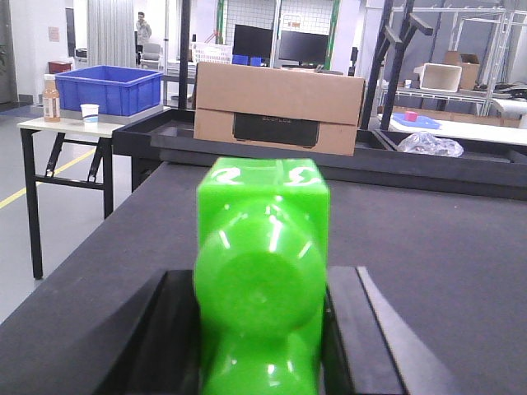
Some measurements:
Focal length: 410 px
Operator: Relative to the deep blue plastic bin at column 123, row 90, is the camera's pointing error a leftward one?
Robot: no
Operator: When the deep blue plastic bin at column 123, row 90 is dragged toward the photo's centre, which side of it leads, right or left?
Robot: right
